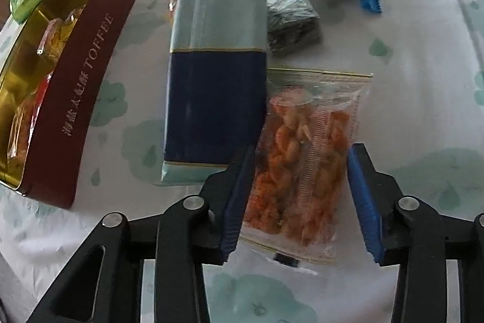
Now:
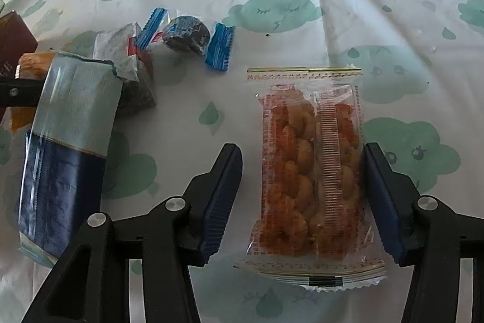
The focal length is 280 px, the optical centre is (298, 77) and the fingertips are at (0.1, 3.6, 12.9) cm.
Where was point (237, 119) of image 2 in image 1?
[403, 53]
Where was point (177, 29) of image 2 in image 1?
out of view
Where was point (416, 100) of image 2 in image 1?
out of view
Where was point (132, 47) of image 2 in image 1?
out of view
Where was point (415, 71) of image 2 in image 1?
out of view
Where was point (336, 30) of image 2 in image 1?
out of view
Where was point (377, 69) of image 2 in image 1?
out of view
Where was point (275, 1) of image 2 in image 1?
out of view
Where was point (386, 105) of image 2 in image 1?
out of view
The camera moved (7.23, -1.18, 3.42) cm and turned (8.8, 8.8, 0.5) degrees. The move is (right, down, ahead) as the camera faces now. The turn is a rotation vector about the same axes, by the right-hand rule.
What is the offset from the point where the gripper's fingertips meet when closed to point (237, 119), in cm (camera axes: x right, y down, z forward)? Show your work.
In image 1: (403, 53)
Lens distortion: small
Corrected for the turn = (403, 53) rotated by (-8.8, -8.8, -0.5) degrees = (356, 96)
Parallax in x = 356 − 237 = 119 px
Pixels from centre = 356 − 298 = 58 px
Depth = (focal length × move right − pixels from centre × move ahead) ÷ parallax = (280 × 7.23 − 58 × 3.42) ÷ 119 = (2024.4 − 198.36) ÷ 119 = 1826.04 ÷ 119 = 15.3 cm
Right of the camera ≈ -3.5 cm
Down from the camera ≈ 2.3 cm
Offset = (right, down, depth) − fingertips = (-3.5, 2.3, 15.3) − (0.1, 3.6, 12.9) = (-3.6, -1.3, 2.4) cm
Between the fingers? no
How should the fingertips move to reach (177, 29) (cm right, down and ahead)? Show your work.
In image 1: out of view, so can't triangulate
Estimated depth ≈ 15.8 cm
Right of the camera ≈ -7.4 cm
Down from the camera ≈ -3.0 cm
Offset = (right, down, depth) − fingertips = (-7.4, -3.0, 15.8) − (0.1, 3.6, 12.9) = (-7.5, -6.6, 2.9) cm
Between the fingers? no
